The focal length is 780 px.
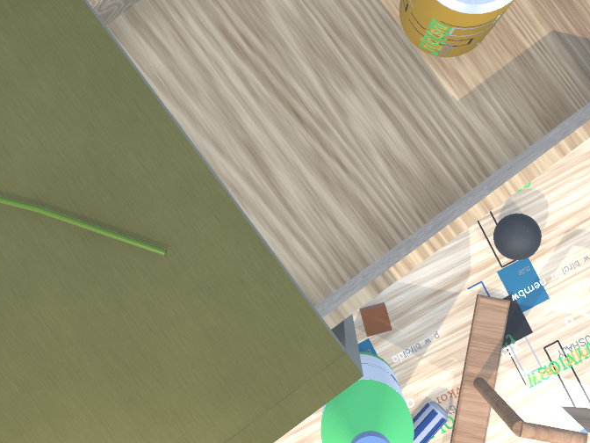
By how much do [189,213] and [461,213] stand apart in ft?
0.509

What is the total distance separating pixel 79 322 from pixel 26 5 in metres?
0.162

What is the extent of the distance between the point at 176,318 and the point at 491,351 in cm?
40.6

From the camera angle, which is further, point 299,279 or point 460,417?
point 460,417

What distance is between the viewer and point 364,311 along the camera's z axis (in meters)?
0.709

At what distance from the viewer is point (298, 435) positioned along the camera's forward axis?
735 millimetres

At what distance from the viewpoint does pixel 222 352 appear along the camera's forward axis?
1.291 ft

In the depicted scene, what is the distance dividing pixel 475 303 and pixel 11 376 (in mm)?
450

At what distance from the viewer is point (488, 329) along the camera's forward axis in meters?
0.714

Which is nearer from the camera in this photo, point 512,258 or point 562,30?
point 562,30

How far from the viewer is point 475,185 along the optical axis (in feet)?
1.795

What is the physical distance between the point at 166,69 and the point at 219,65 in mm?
38

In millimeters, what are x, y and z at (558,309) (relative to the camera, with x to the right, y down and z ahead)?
(247, 83, 723)

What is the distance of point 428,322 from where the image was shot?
72.9 centimetres

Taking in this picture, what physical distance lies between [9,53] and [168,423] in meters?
0.203

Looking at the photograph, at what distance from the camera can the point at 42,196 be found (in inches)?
15.69

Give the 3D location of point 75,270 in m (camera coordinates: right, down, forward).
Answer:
(-0.110, 0.025, 0.397)

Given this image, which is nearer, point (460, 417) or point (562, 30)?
point (562, 30)

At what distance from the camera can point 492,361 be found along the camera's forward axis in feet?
2.342

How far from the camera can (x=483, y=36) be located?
50.7cm

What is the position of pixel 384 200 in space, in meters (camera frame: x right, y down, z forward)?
(0.064, -0.015, 0.550)
